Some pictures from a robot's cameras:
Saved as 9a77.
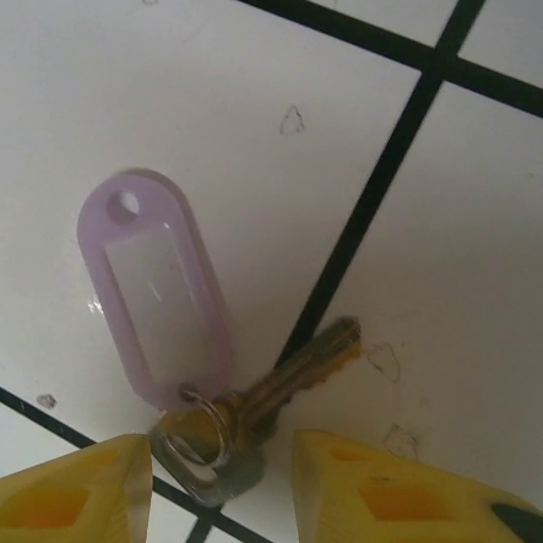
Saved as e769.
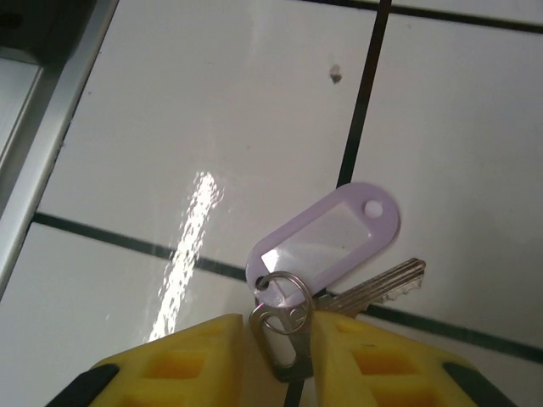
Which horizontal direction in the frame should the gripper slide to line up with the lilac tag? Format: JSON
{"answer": "right"}
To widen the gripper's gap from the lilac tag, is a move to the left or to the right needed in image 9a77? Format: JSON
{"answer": "right"}
